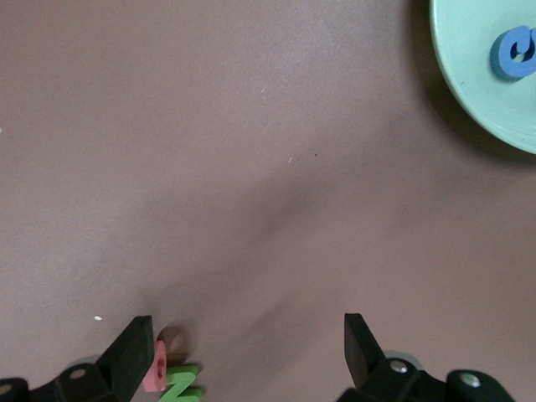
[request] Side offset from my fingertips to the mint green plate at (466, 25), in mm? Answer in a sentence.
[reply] The off-center distance of the mint green plate at (466, 25) from the gripper centerline is 140 mm right.
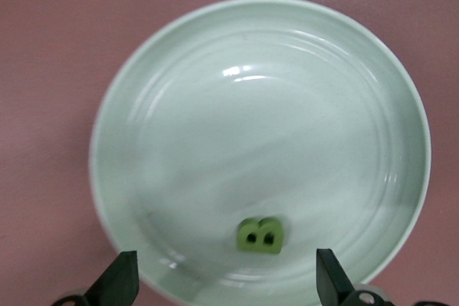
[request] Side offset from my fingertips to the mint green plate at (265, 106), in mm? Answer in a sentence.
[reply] The off-center distance of the mint green plate at (265, 106) from the gripper centerline is 22 mm right.
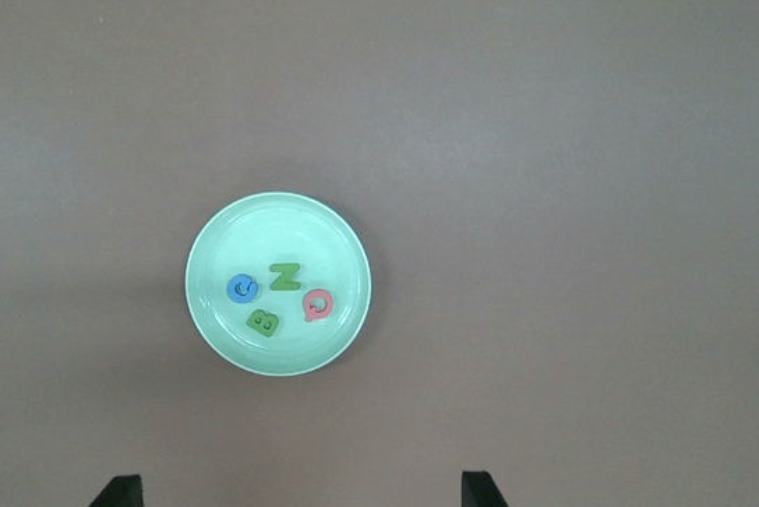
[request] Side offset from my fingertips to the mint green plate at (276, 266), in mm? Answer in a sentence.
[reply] The off-center distance of the mint green plate at (276, 266) from the gripper centerline is 52 mm left.
